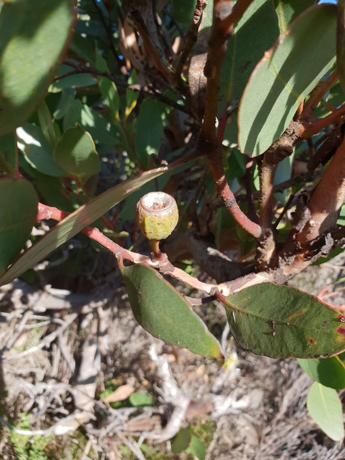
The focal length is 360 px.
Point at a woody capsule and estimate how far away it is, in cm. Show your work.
Position in the image: (157, 217)
Edges: (157, 192), (157, 258)
Apparent span = 258 - 192 = 66 px
True span: about 2.3 cm
Depth = focal length * true span / apparent span = 360 * 2.3 / 66 = 12.5 cm
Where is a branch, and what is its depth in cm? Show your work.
Position in the image: (133, 255)
Edges: (39, 209), (228, 292)
Apparent span = sqrt((228 - 39)^2 + (292 - 209)^2) = 206 px
True span: about 8.0 cm
Depth = focal length * true span / apparent span = 360 * 8.0 / 206 = 14.0 cm
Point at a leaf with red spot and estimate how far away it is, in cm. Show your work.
Position in the image: (167, 311)
Edges: (122, 268), (220, 357)
Apparent span = sqrt((220 - 122)^2 + (357 - 268)^2) = 132 px
True span: about 4.6 cm
Depth = focal length * true span / apparent span = 360 * 4.6 / 132 = 12.5 cm
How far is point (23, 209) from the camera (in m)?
0.119
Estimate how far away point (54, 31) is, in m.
0.095
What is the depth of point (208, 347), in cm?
12.6
